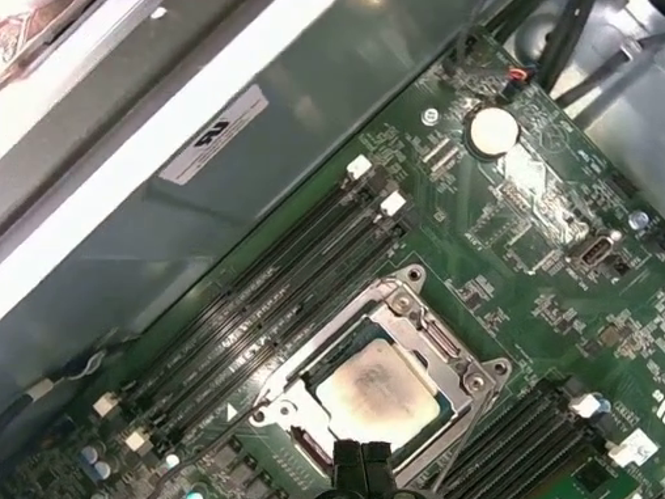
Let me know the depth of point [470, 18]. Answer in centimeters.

I'd say 21.9 cm.

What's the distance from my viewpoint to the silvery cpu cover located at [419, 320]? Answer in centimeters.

22.3 cm.

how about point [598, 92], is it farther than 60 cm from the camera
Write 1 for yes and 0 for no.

0

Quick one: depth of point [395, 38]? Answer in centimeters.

Looks like 17.0 cm.

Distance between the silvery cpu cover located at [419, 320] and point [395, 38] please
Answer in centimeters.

Estimated: 11.4 cm.

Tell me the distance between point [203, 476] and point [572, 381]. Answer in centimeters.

Somewhere around 16.6 cm.

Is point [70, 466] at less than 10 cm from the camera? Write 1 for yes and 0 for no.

0

